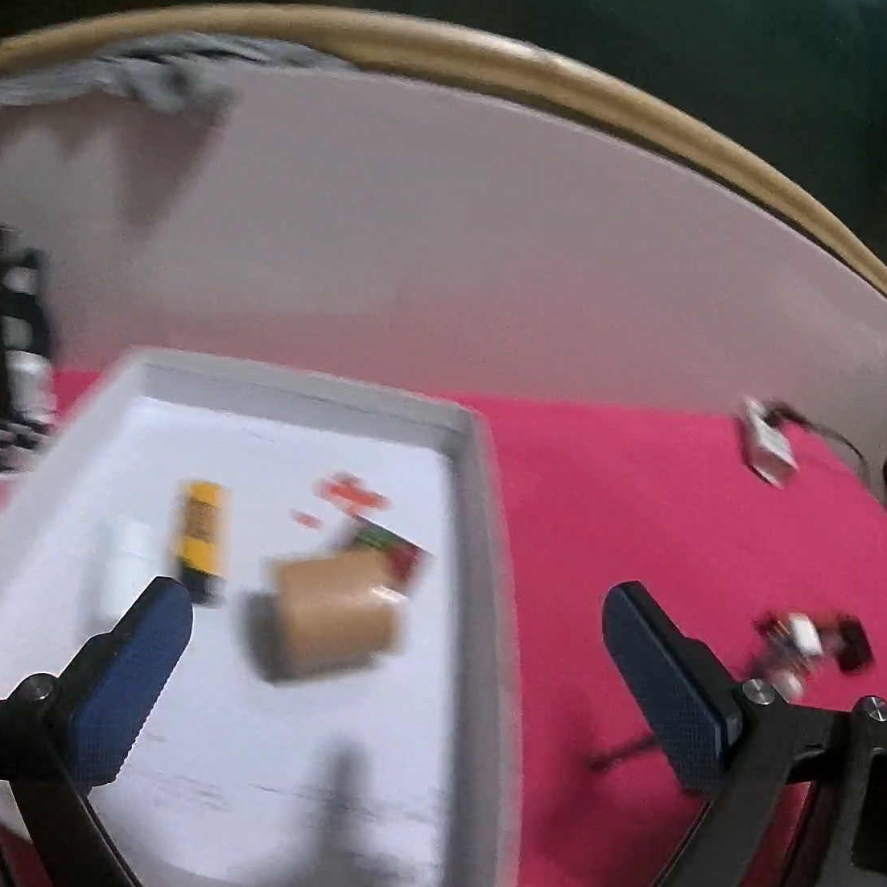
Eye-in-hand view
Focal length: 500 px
Estimate the brown cardboard cylinder at (337, 605)'s real width, not how big it looks in the image. Somewhere near 0.053m.
How far is the brown cardboard cylinder at (337, 605) away from the shallow white rectangular tray at (351, 798)? Straight line: 0.085m.
